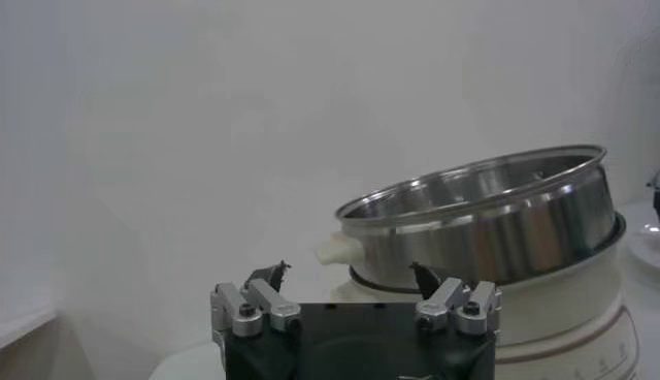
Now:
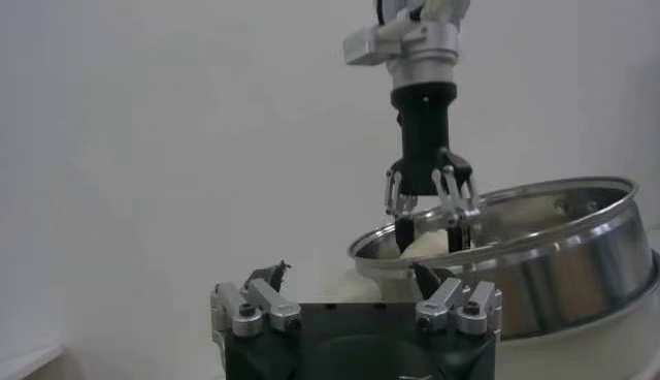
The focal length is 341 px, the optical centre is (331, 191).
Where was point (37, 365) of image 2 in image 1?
[33, 327]
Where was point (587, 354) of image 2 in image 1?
[550, 301]
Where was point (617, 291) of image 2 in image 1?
[581, 244]
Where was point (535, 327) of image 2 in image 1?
[504, 276]
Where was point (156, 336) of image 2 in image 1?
[149, 301]
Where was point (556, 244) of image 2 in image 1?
[527, 201]
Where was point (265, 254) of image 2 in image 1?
[255, 223]
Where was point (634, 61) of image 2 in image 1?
[621, 38]
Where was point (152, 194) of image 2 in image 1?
[142, 162]
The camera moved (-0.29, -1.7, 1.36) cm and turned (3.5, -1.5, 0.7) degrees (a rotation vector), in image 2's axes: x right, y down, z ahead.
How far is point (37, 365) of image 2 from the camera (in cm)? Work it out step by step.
Match in image 1: (33, 327)
Lens distortion: small
With the camera's turn undone = (33, 327) rotated by (-3.5, 1.5, -0.7) degrees = (43, 352)
Disparity in y = 352 − 365 = -13 px
Pixels from centre = 352 − 191 = 161 px
Depth = (focal length × move down − pixels from centre × move ahead) / disparity = (341 × (-1.7) − 161 × 1.36) / (-13) = (-579.7 − 218.96) / (-13) = -798.66 / (-13) = 61.4 cm
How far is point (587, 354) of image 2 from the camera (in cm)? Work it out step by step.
Match in image 1: (550, 301)
Lens distortion: small
With the camera's turn undone = (550, 301) rotated by (-3.5, 1.5, -0.7) degrees = (569, 324)
Disparity in y = 324 − 354 = -30 px
Pixels from centre = 324 − 191 = 133 px
Depth = (focal length × move down − pixels from centre × move ahead) / disparity = (341 × (-1.7) − 133 × 1.36) / (-30) = (-579.7 − 180.88) / (-30) = -760.58 / (-30) = 25.4 cm
